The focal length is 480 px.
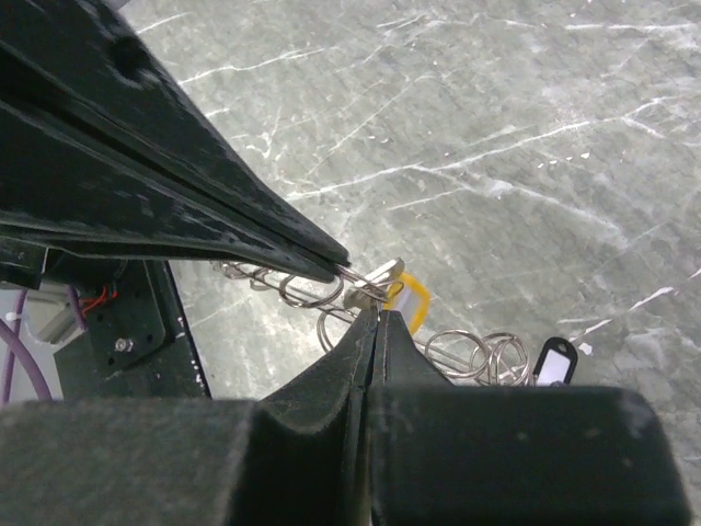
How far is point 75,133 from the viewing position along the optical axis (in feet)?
0.29

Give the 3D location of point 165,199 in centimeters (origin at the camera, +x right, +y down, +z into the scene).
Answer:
(-3.8, -1.3, 10.3)

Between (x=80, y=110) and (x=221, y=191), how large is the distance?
0.104 ft

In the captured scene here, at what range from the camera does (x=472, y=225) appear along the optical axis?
32.3cm

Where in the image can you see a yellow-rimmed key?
(415, 299)

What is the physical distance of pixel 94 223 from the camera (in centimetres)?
9.5

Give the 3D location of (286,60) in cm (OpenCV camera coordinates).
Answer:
(-5.5, -17.6, 41.9)

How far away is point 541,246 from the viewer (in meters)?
0.30

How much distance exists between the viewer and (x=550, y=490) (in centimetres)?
2.8

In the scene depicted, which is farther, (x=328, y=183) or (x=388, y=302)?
(x=328, y=183)

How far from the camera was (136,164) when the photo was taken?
0.10 m

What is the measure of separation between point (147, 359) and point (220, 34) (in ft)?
0.98

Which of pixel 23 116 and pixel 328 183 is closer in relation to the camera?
pixel 23 116

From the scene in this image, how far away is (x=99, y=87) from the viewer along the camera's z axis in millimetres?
87

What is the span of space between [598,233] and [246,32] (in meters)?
0.35

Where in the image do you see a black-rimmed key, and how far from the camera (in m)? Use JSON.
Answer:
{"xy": [556, 361], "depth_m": 0.281}

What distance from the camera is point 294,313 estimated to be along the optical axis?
361mm

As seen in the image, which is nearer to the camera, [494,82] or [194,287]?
[494,82]
